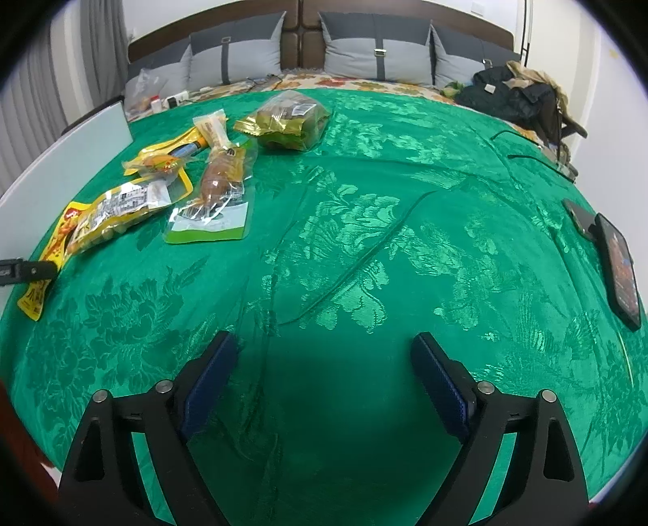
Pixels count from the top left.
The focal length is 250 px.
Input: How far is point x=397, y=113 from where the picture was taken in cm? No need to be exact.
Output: 35
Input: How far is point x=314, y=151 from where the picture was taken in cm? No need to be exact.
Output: 24
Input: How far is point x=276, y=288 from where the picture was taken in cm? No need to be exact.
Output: 14
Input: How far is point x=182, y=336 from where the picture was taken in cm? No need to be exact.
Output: 12
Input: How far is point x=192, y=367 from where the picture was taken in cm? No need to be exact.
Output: 8
